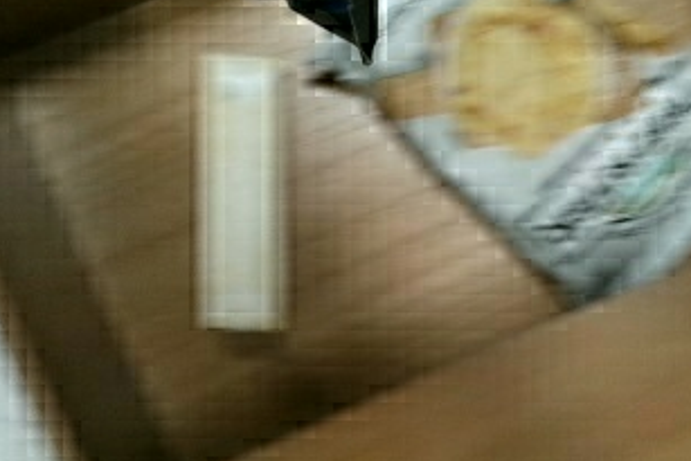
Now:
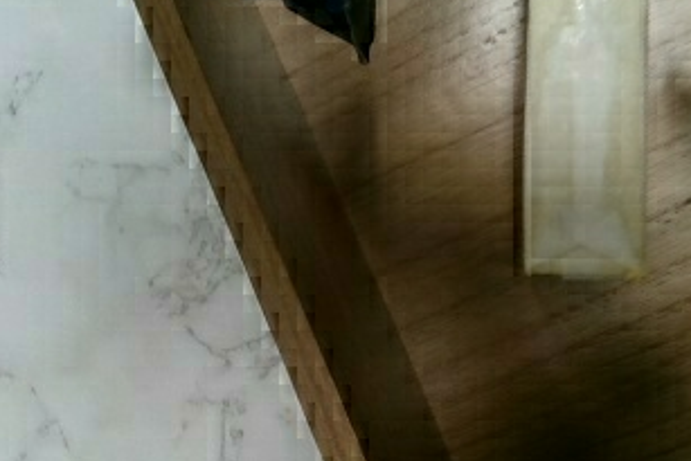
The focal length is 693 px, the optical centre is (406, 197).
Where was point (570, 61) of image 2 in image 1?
[230, 192]
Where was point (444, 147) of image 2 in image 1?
[166, 236]
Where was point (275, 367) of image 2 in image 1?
hidden
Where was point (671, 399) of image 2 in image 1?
[309, 406]
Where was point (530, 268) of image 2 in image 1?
[206, 324]
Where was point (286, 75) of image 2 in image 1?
[54, 182]
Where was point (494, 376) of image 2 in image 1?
[194, 394]
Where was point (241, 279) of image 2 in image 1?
hidden
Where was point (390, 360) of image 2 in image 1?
[109, 385]
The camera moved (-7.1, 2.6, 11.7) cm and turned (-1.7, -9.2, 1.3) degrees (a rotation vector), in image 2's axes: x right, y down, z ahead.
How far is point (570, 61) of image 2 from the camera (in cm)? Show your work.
In image 1: (230, 192)
Lens distortion: small
With the camera's turn undone = (230, 192) rotated by (1.7, 9.2, -1.3) degrees = (344, 174)
Shift in x = 344 - 570 = -226 px
Pixels from centre = 344 - 406 = -62 px
Depth = (focal length · move right - pixels from centre · move ahead) / shift = (693 · (-7.1) - (-62) · 11.7) / (-226) = (-4920.3 - (-725.4)) / (-226) = -4194.9 / (-226) = 18.6 cm
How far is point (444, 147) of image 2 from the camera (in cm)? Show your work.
In image 1: (166, 236)
Lens distortion: small
With the camera's turn undone = (166, 236) rotated by (1.7, 9.2, -1.3) degrees = (286, 218)
Shift in x = 286 - 444 = -158 px
Pixels from centre = 286 - 406 = -120 px
Depth = (focal length · move right - pixels from centre · move ahead) / shift = (693 · (-7.1) - (-120) · 11.7) / (-158) = (-4920.3 - (-1404)) / (-158) = -3516.3 / (-158) = 22.3 cm
